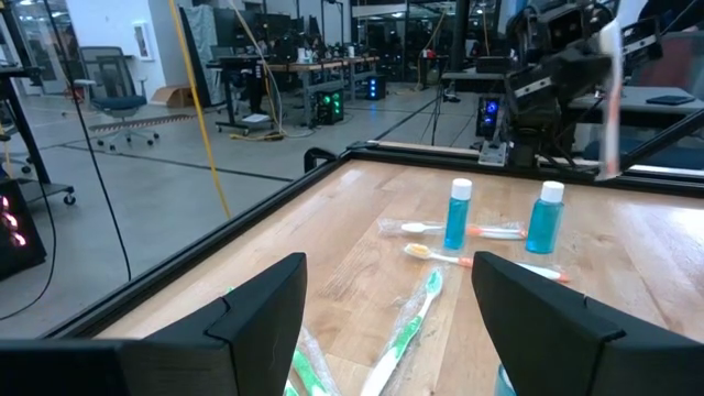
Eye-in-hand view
Q: Tell me the along-axis distance from the gripper's tips to the wrapped pink-white toothbrush at column 608, row 99. Report lengths in meters. A rough figure will do. Number only.
A: 0.33
Q: If I wanted my jaws lined up with the wrapped pink-white toothbrush at column 608, row 99, how far would I slide sideways? Report lengths in meters. A rough figure will do.
A: right: 0.28
